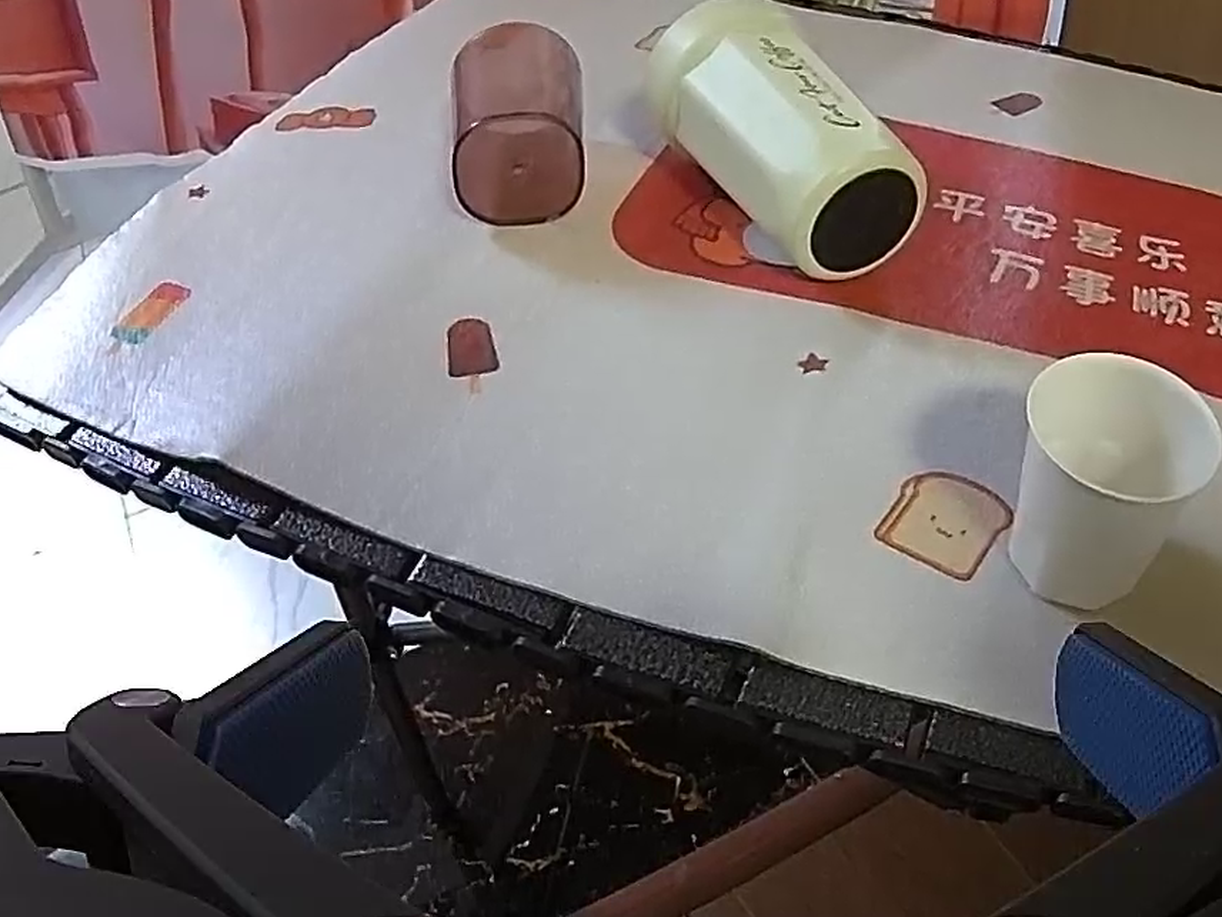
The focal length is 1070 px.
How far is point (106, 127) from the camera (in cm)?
109.3
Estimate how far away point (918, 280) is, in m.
0.475
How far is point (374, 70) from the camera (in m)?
0.629
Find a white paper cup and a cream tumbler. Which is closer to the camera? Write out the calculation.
White paper cup: pixel (1125, 439), depth ≈ 34.1 cm
Cream tumbler: pixel (737, 84), depth ≈ 46.4 cm
Comparison: 34.1 < 46.4
Closer: white paper cup
